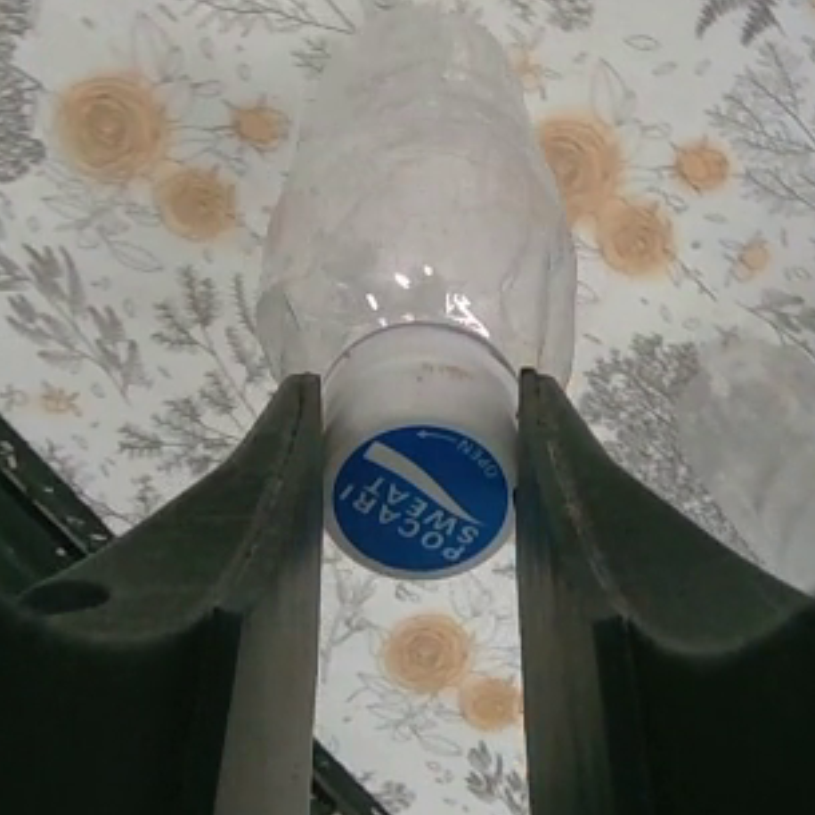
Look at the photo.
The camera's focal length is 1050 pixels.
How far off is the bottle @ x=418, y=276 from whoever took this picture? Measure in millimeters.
About 174 millimeters
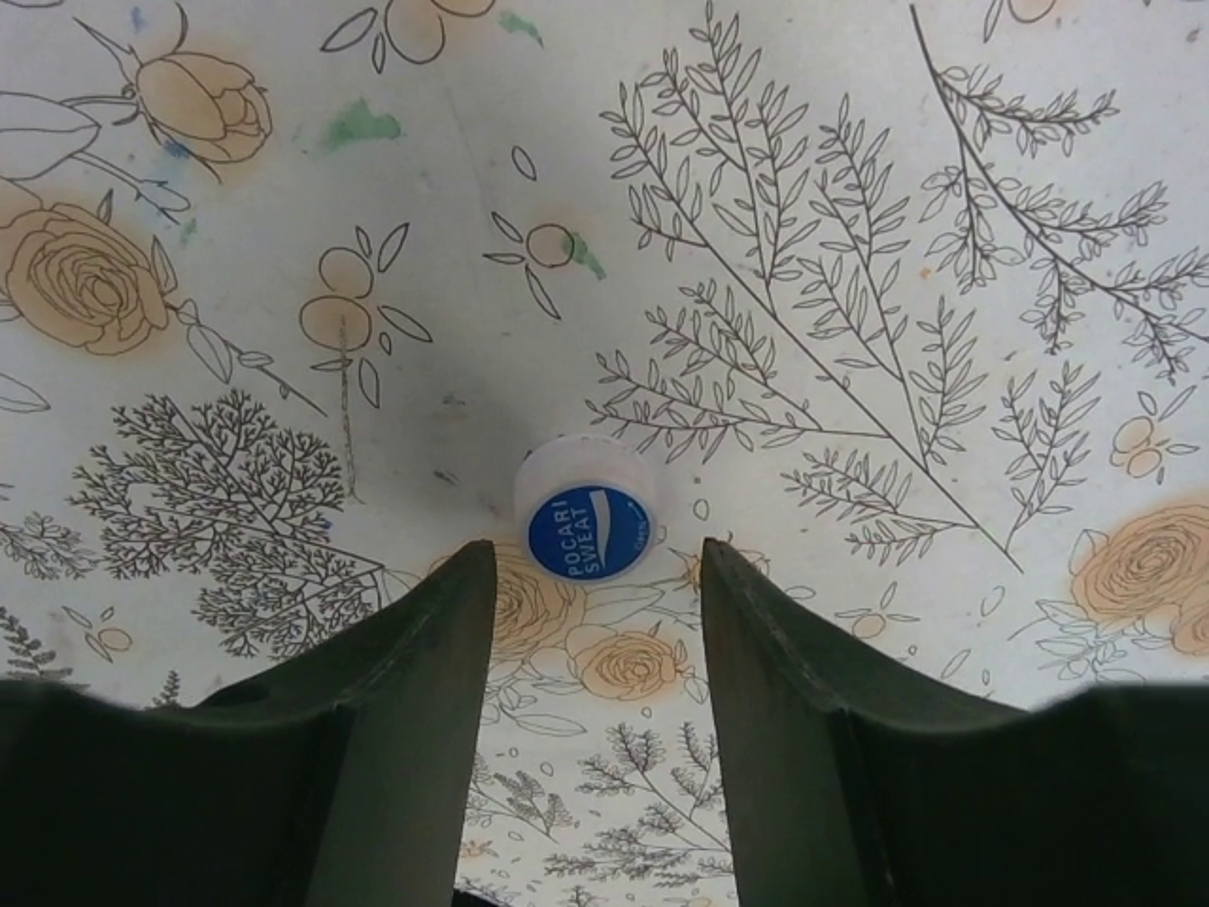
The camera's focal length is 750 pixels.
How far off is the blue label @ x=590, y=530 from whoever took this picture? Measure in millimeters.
About 151 millimeters
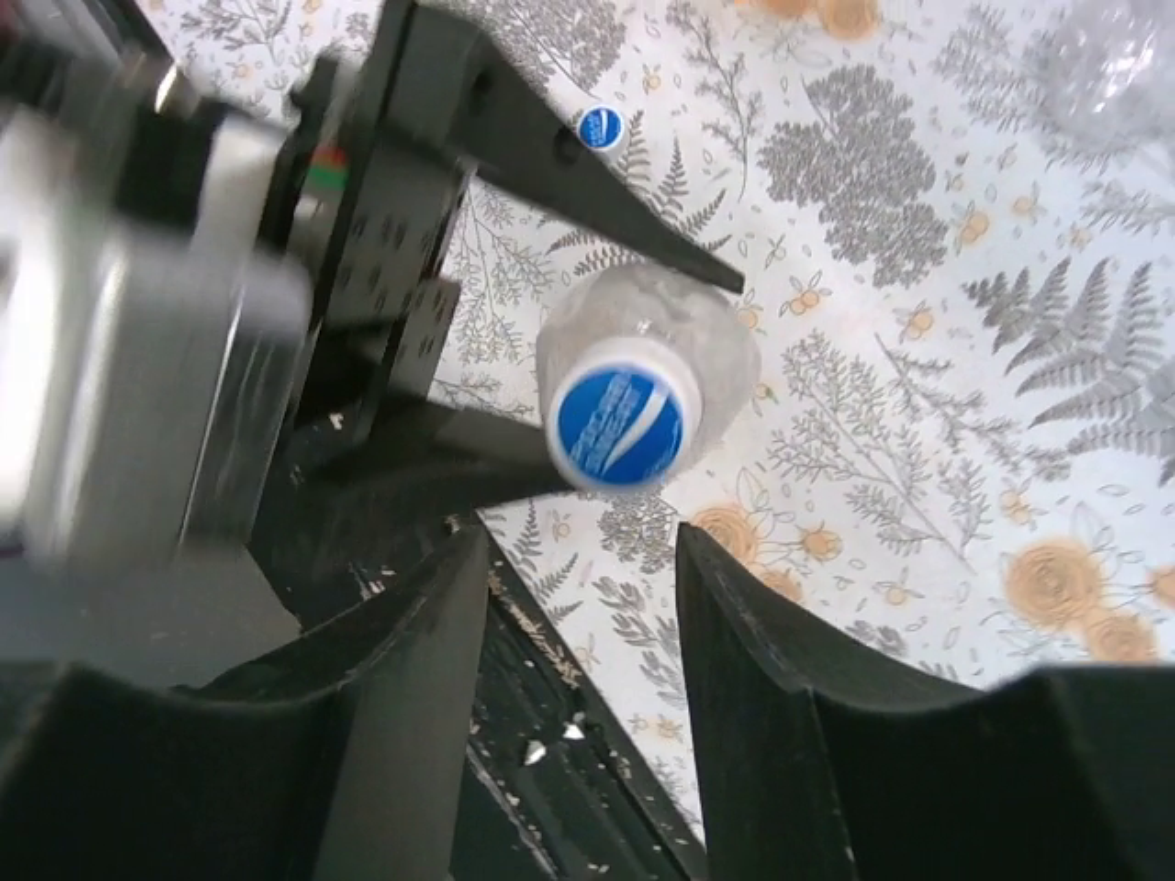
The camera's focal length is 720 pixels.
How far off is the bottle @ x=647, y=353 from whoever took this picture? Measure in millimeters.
About 141 millimeters
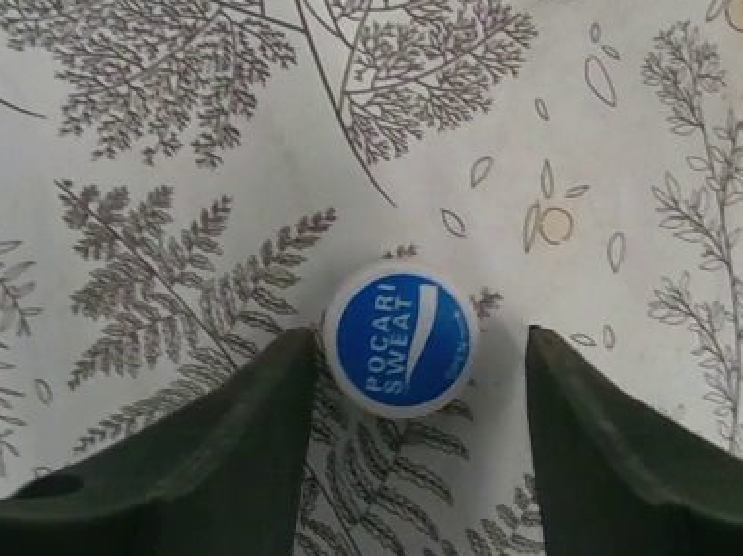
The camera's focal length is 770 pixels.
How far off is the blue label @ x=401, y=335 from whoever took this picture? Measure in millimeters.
About 133 millimeters
